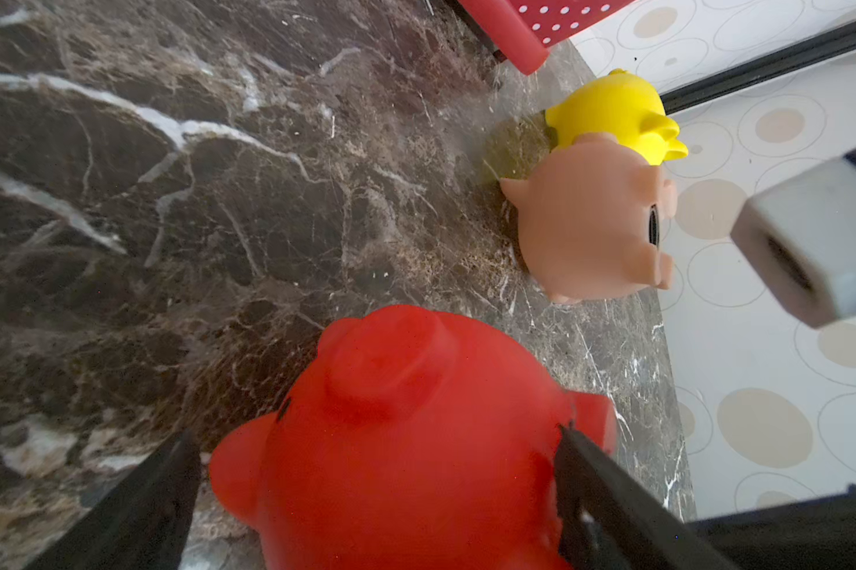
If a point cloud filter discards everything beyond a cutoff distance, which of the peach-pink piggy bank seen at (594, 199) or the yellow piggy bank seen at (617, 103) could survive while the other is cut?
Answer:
the peach-pink piggy bank
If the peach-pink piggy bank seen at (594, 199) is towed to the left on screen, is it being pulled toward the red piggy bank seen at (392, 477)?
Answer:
yes
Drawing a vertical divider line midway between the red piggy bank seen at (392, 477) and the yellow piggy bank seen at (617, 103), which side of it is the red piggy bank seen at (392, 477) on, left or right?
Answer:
left
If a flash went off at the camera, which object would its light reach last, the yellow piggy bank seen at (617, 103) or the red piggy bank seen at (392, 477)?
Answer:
the yellow piggy bank
